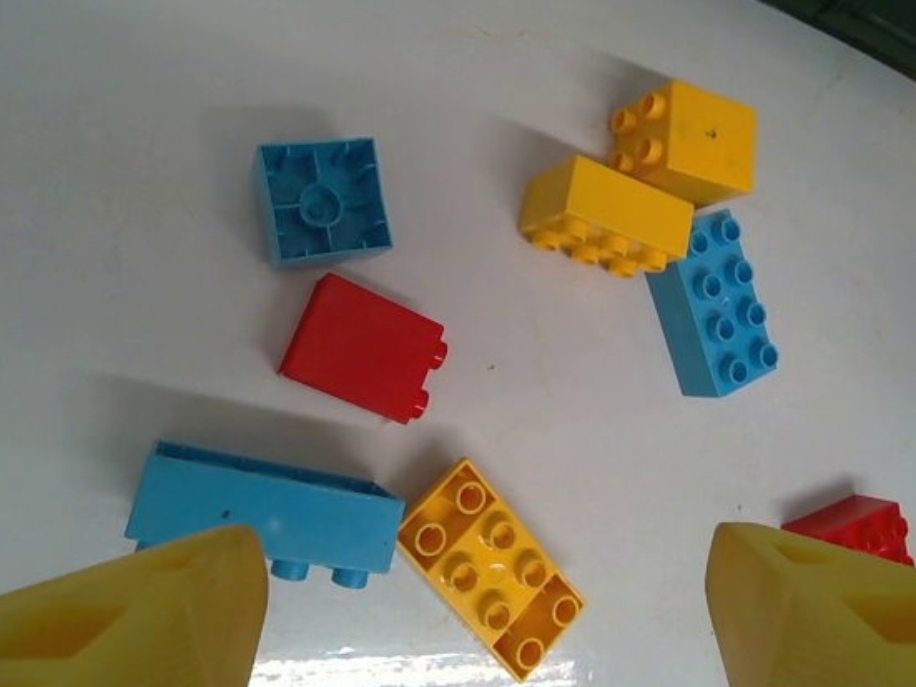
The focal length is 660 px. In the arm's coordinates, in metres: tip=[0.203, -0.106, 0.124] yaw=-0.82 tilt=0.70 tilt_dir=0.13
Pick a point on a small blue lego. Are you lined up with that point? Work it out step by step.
Small blue lego: at (712, 315)
Going straight down, the gripper lands at: (346, 485)
Offset right in the picture ≈ 0.136 m
Offset up in the picture ≈ 0.049 m
Picture right, in the arm's axes = (cos(yaw), sin(yaw)) = (cos(-0.82), sin(-0.82)) = (0.682, -0.731)
Picture up, in the arm's axes = (-sin(yaw), cos(yaw)) = (0.731, 0.682)
Move = offset right × picture right + offset up × picture up = 0.136 × (0.682, -0.731) + 0.049 × (0.731, 0.682) = (0.129, -0.066) m
Target = tip + move = (0.203, -0.106) + (0.129, -0.066) = (0.332, -0.172) m
Length of the move = √(0.129² + (-0.066)²) = 0.145 m
Lined up (within 0.02 m)? 0.145 ≥ 0.02, so no
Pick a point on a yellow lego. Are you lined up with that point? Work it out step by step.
Yellow lego: at (464, 539)
Going straight down, the gripper lands at: (346, 485)
Offset right in the picture ≈ 0.039 m
Offset up in the picture ≈ -0.020 m
Picture right, in the arm's axes = (cos(yaw), sin(yaw)) = (cos(-0.82), sin(-0.82)) = (0.682, -0.731)
Picture up, in the arm's axes = (-sin(yaw), cos(yaw)) = (0.731, 0.682)
Move = offset right × picture right + offset up × picture up = 0.039 × (0.682, -0.731) + (-0.020) × (0.731, 0.682) = (0.012, -0.042) m
Target = tip + move = (0.203, -0.106) + (0.012, -0.042) = (0.215, -0.148) m
Length of the move = √(0.012² + (-0.042)²) = 0.044 m
Lined up (within 0.02 m)? 0.044 ≥ 0.02, so no
